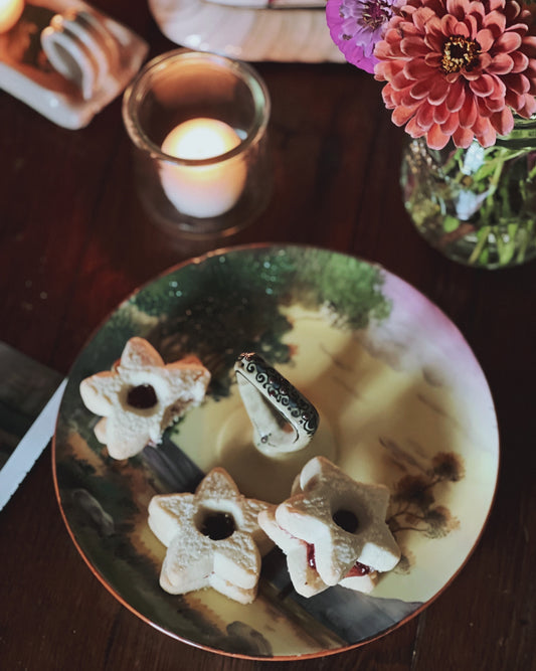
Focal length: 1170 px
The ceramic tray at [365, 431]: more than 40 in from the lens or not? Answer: no
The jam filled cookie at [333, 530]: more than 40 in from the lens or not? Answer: no
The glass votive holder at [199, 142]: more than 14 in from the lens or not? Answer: yes
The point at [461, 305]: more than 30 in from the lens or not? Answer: no
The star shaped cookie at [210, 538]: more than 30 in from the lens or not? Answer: no
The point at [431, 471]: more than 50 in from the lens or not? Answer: no
